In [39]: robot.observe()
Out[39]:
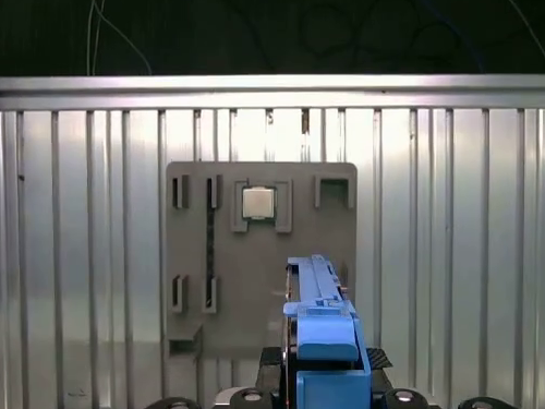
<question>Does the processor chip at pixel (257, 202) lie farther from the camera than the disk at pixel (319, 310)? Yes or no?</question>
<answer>yes</answer>
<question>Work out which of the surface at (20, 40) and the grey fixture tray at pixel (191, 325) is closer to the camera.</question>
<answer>The grey fixture tray at pixel (191, 325) is closer to the camera.</answer>
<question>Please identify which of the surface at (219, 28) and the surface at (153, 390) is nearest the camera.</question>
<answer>The closer one is the surface at (153, 390).</answer>
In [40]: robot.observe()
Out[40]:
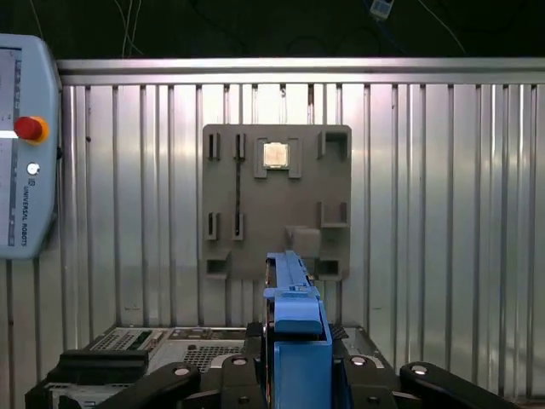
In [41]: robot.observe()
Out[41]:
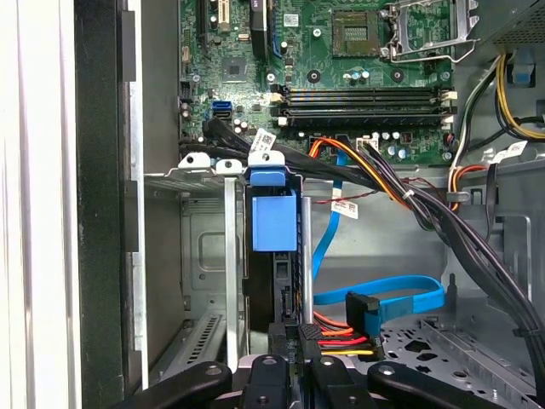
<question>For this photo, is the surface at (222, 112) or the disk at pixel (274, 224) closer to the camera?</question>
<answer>That's the disk at pixel (274, 224).</answer>
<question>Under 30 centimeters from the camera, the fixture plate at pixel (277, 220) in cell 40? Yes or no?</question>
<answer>no</answer>
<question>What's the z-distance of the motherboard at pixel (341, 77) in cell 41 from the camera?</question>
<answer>30.3 centimeters, roughly.</answer>
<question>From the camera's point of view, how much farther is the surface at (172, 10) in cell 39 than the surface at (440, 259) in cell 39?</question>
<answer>84.7 centimeters, approximately.</answer>
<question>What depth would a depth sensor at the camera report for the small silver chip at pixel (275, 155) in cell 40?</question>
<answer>I'd estimate 45.8 centimeters.</answer>
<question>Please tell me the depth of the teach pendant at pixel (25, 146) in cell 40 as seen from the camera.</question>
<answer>It's 43.9 centimeters away.</answer>
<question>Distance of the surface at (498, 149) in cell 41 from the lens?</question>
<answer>31.0 centimeters, roughly.</answer>
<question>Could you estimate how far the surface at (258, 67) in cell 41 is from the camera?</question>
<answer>30.3 centimeters from the camera.</answer>
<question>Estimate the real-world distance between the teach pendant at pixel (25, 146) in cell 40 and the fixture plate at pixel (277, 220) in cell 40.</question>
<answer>approx 34.8 centimeters</answer>
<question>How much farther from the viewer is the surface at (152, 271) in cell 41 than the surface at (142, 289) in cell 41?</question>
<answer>The surface at (152, 271) in cell 41 is farther by 6.7 centimeters.</answer>
